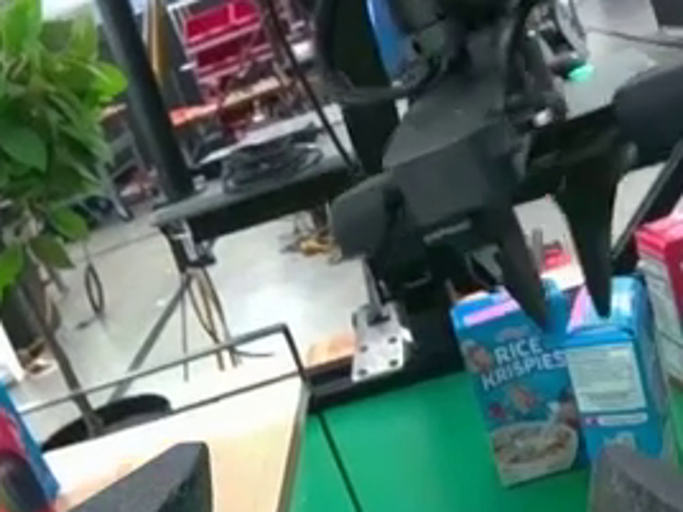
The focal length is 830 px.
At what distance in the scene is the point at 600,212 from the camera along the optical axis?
36.7 cm

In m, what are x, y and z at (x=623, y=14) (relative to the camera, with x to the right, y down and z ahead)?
(1.650, -1.412, 5.013)

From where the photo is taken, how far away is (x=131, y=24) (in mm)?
1207

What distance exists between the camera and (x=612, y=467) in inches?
3.86

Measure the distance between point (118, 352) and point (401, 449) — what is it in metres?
3.267

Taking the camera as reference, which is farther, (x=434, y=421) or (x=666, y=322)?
(x=434, y=421)

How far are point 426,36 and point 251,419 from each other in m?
0.215

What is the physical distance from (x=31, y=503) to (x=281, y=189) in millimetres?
897

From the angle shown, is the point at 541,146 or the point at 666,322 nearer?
the point at 541,146

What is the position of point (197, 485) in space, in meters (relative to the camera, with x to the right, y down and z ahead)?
(-0.017, 0.026, 0.093)

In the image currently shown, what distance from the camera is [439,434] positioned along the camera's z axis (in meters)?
0.650

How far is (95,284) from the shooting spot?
471.7 centimetres

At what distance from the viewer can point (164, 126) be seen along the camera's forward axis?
1.247 meters

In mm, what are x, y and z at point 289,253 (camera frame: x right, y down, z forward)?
(-263, -7, 4121)

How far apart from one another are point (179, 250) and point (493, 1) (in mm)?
988

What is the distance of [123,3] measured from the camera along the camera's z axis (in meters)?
1.200

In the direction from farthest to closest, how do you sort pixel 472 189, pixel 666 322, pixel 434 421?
1. pixel 434 421
2. pixel 666 322
3. pixel 472 189

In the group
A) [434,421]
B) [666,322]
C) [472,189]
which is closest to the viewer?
[472,189]

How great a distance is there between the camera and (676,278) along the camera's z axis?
55.0cm

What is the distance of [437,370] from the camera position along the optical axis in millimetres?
748

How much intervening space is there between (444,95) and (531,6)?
0.049m

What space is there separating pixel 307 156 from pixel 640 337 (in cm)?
80.1

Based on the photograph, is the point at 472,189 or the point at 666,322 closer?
the point at 472,189
